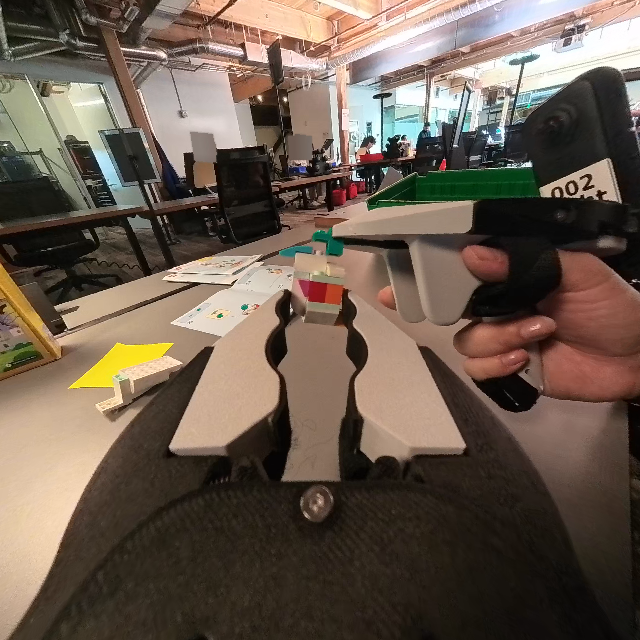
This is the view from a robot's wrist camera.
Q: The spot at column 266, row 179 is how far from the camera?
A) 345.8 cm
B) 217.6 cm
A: B
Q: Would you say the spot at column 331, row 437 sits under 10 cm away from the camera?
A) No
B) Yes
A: A
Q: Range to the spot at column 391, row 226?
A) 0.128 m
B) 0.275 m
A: A
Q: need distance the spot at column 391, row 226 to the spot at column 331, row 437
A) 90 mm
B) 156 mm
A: B
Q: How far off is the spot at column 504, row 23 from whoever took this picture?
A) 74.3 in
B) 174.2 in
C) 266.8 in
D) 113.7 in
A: B
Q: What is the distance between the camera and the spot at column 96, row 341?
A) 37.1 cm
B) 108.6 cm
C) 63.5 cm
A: A
